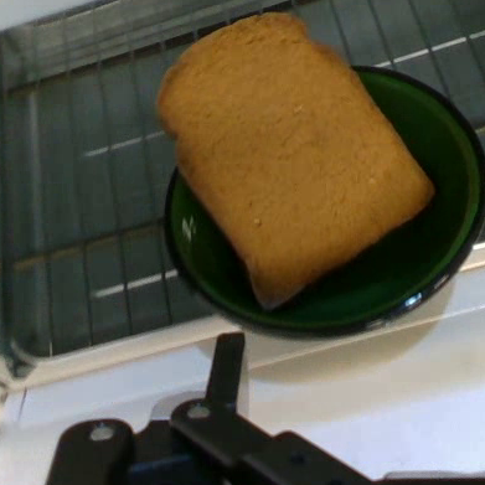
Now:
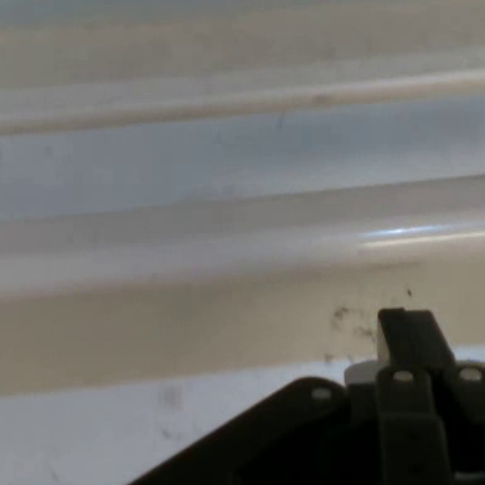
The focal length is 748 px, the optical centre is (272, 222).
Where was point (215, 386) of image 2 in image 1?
out of view
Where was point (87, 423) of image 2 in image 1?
out of view
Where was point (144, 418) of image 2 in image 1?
out of view
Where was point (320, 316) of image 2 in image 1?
out of view
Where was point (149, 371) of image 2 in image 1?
out of view
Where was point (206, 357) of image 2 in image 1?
out of view
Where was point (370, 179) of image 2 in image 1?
out of view
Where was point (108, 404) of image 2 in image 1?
out of view
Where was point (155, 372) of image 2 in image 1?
out of view
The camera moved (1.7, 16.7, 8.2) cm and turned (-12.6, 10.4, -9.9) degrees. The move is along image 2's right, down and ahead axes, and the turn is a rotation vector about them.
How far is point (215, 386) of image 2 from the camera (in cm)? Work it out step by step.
Match in image 1: out of view, so can't triangulate
Depth by eye ≈ 28.4 cm
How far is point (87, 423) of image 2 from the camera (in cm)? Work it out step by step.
Match in image 1: out of view, so can't triangulate
Depth by eye ≈ 28.1 cm
